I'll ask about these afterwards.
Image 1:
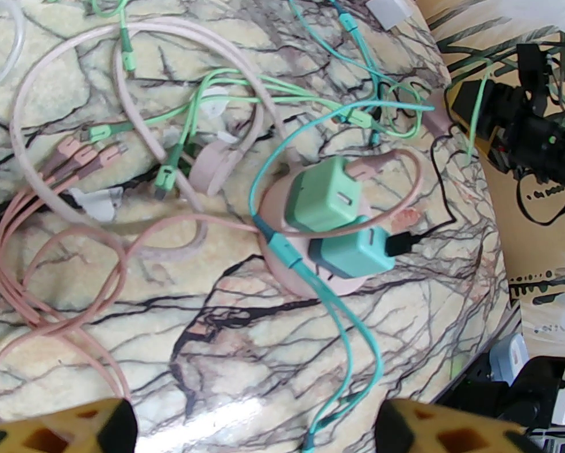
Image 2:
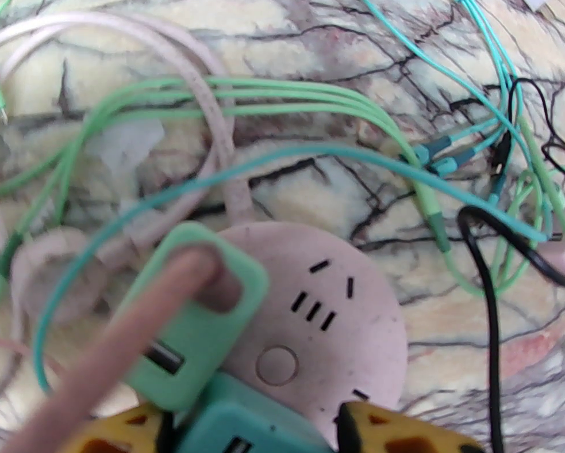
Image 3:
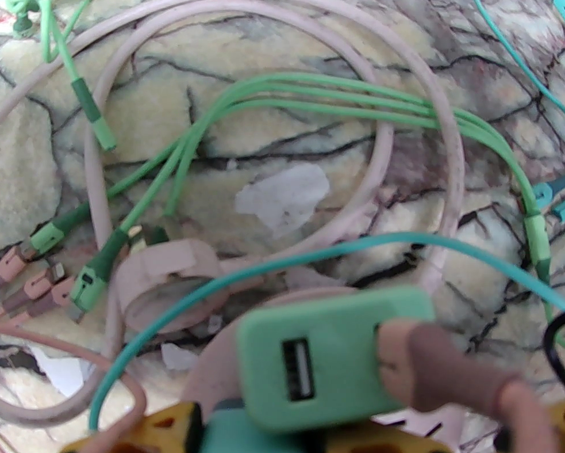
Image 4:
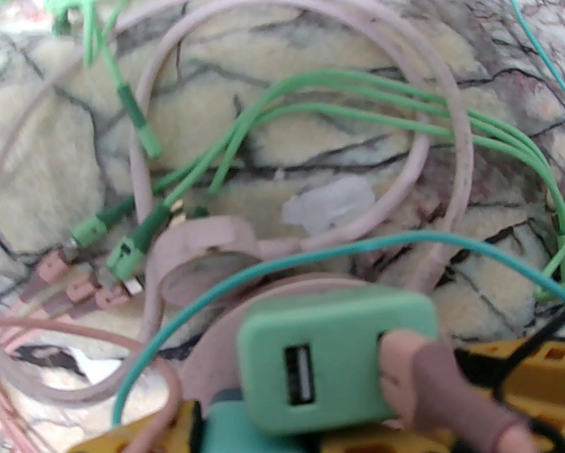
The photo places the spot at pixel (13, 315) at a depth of 148 millimeters.
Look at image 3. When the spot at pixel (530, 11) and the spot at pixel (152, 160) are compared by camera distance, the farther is the spot at pixel (530, 11).
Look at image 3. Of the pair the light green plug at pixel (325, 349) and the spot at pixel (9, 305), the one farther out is the spot at pixel (9, 305).
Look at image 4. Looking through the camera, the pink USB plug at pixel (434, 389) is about 55 millimeters away.
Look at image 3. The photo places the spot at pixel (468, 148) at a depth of 155 millimeters.
